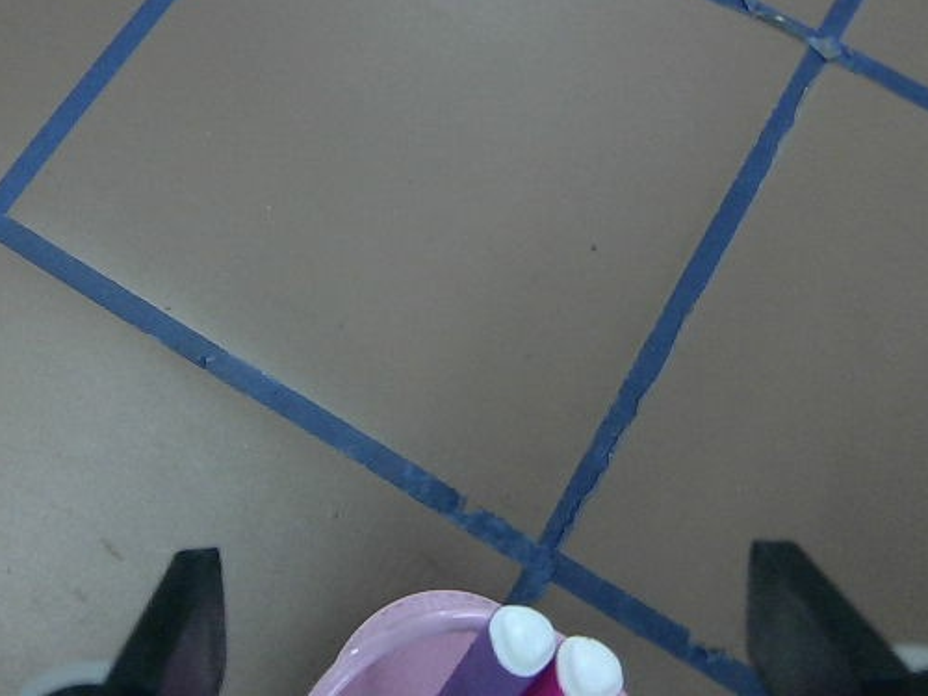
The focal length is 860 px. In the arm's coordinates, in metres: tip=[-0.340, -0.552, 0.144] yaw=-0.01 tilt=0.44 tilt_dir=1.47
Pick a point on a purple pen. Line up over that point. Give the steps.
Purple pen: pixel (513, 648)
Where the gripper would land: (437, 554)
Gap right in the picture ≈ 0.011 m
Gap up in the picture ≈ -0.019 m
Picture right, in the arm's axes = (cos(yaw), sin(yaw)) = (cos(-0.01), sin(-0.01)) = (1.000, -0.010)
Picture up, in the arm's axes = (-sin(yaw), cos(yaw)) = (0.010, 1.000)
Move = gap right * picture right + gap up * picture up = 0.011 * (1.000, -0.010) + (-0.019) * (0.010, 1.000) = (0.011, -0.019) m
Goal = tip + move = (-0.340, -0.552) + (0.011, -0.019) = (-0.329, -0.571) m
Distance to move = sqrt(0.011^2 + (-0.019)^2) = 0.022 m
Lined up before moving (within 0.02 m)? 0.022 >= 0.02, so no
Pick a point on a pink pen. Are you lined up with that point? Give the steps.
Pink pen: pixel (583, 669)
Where the gripper would land: (437, 554)
Gap right in the picture ≈ 0.027 m
Gap up in the picture ≈ -0.024 m
Picture right, in the arm's axes = (cos(yaw), sin(yaw)) = (cos(-0.01), sin(-0.01)) = (1.000, -0.010)
Picture up, in the arm's axes = (-sin(yaw), cos(yaw)) = (0.010, 1.000)
Move = gap right * picture right + gap up * picture up = 0.027 * (1.000, -0.010) + (-0.024) * (0.010, 1.000) = (0.027, -0.024) m
Goal = tip + move = (-0.340, -0.552) + (0.027, -0.024) = (-0.313, -0.576) m
Distance to move = sqrt(0.027^2 + (-0.024)^2) = 0.036 m
Lined up (within 0.02 m)? 0.036 >= 0.02, so no
